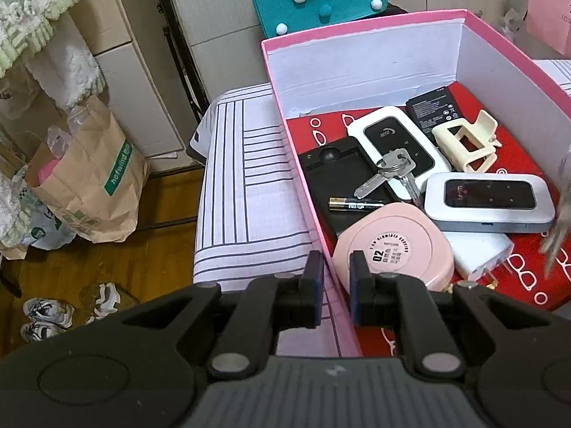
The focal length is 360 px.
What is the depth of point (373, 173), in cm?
30.0
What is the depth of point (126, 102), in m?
1.023
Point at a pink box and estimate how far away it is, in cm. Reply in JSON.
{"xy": [370, 63], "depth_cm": 33.3}
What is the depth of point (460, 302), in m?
0.083
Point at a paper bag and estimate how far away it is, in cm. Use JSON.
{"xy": [95, 185], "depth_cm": 79.0}
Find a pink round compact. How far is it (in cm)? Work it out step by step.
Pixel: (397, 239)
Endpoints: (336, 246), (450, 246)
Size in the image = 450 - 336 = 114 px
Real size ≈ 7.7 cm
Depth = focal length · real size / size in the image = 360 · 7.7 / 114 = 24.3 cm
